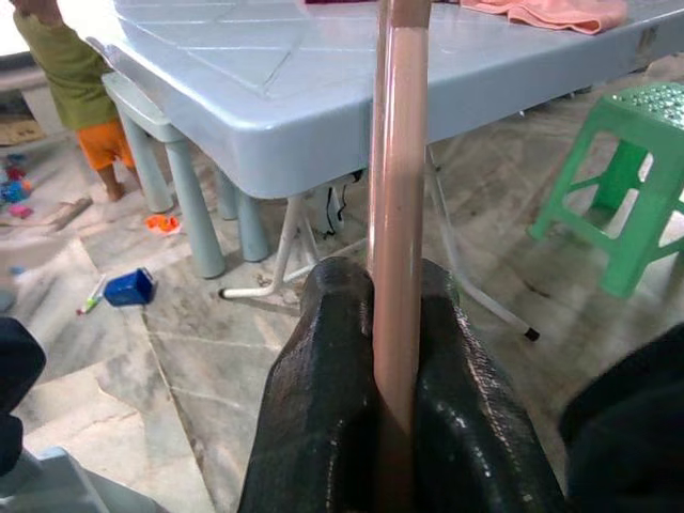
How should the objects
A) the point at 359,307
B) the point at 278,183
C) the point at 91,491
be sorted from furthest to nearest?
the point at 91,491 → the point at 278,183 → the point at 359,307

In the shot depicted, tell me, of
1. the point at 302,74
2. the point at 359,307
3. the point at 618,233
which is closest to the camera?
the point at 359,307

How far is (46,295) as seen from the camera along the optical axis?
115.5cm

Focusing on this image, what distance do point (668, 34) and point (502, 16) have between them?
14.1cm

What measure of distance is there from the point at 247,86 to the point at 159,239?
1.164 meters

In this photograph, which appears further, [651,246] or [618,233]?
[618,233]

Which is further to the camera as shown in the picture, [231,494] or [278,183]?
[231,494]

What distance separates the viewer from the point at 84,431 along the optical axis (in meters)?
0.871

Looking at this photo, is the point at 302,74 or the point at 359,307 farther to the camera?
the point at 302,74

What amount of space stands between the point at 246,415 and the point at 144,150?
0.878 metres

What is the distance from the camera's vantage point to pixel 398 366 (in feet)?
0.199

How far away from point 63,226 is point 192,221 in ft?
2.026

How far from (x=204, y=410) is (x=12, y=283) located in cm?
73.9

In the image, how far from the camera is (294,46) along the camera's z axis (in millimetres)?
351

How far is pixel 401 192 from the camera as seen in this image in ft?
0.221

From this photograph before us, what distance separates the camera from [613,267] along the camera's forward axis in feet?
3.589

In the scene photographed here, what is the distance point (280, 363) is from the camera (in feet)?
0.219

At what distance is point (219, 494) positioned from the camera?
2.558 feet

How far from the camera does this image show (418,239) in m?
0.066

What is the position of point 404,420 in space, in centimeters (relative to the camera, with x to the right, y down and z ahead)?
(0.8, 2.3, 6.0)

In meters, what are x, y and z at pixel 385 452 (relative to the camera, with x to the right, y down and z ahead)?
(0.006, 0.027, 0.060)

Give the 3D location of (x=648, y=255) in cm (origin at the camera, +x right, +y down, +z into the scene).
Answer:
(72.8, -0.3, 103.9)

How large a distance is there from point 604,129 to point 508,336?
1.811 feet
